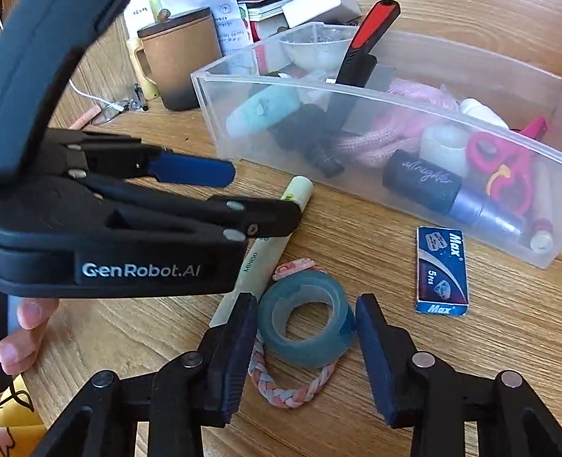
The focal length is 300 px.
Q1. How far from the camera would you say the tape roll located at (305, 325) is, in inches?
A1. Roughly 5.4 in

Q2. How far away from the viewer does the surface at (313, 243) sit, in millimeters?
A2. Roughly 172 mm

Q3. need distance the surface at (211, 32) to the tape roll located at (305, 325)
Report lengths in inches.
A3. Roughly 12.6 in

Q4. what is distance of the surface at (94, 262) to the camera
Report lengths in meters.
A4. Roughly 0.069 m

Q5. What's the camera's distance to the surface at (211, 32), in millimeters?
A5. Roughly 287 mm

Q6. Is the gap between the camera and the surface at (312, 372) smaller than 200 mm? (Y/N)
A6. Y

